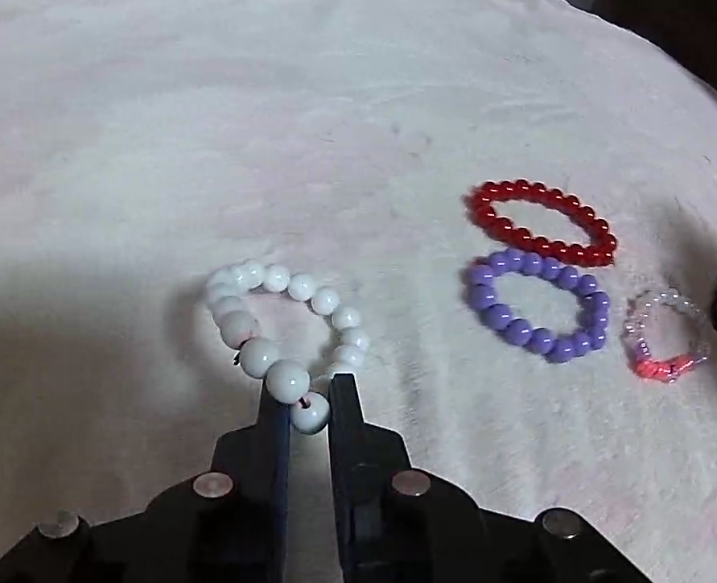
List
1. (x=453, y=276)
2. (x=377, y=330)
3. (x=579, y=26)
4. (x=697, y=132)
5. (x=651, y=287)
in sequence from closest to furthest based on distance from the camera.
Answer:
(x=377, y=330)
(x=453, y=276)
(x=651, y=287)
(x=697, y=132)
(x=579, y=26)

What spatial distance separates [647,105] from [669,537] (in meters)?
0.367

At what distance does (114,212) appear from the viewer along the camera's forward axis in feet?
0.599

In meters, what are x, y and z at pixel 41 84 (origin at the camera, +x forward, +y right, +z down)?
(0.236, -0.189, -0.124)

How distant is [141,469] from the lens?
12.7cm

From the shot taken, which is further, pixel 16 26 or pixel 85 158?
pixel 16 26

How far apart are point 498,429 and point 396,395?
0.036m

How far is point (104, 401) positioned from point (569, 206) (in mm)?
216

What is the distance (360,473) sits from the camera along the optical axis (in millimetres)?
85

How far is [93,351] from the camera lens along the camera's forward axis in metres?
0.146

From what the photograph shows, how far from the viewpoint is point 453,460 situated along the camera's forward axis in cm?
14.6

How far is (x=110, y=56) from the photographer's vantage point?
0.263 m

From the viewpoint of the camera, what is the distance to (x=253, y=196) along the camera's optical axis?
0.657 ft

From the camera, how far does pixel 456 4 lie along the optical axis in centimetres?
42.3

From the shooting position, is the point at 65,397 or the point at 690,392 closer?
the point at 65,397

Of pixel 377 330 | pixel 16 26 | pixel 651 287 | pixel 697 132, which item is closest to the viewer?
pixel 377 330

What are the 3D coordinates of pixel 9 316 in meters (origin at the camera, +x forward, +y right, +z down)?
(0.145, -0.123, 0.011)

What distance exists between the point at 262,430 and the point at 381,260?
106 millimetres

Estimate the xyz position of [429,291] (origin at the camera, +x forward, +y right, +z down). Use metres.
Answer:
(0.186, 0.027, 0.000)

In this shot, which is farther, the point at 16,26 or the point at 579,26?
the point at 579,26

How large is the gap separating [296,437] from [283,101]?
17.9 cm

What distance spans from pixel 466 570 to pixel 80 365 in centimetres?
13.3

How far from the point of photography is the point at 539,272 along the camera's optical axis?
20.0cm
